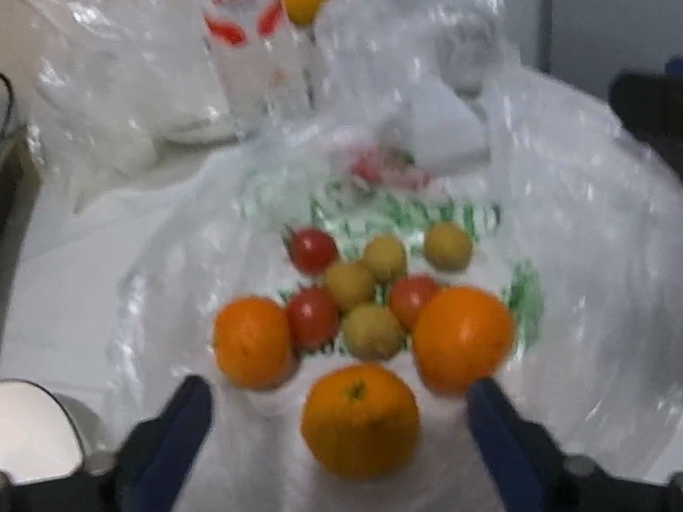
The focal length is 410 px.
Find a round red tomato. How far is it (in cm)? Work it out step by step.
Pixel: (313, 250)
Endpoints: (290, 257), (336, 244)
Size in pixels = sqrt((336 - 290)**2 + (257 - 244)**2) = 48 px
Real size ~ 2.6 cm
Distance = focal length * real size / size in pixels = 410 * 2.6 / 48 = 22.2 cm
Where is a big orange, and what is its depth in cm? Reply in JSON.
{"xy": [464, 333], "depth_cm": 14.6}
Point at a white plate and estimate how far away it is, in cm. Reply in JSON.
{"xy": [10, 426], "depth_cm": 17.1}
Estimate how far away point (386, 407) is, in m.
0.134
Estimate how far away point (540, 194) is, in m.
0.194
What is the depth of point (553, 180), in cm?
19.6
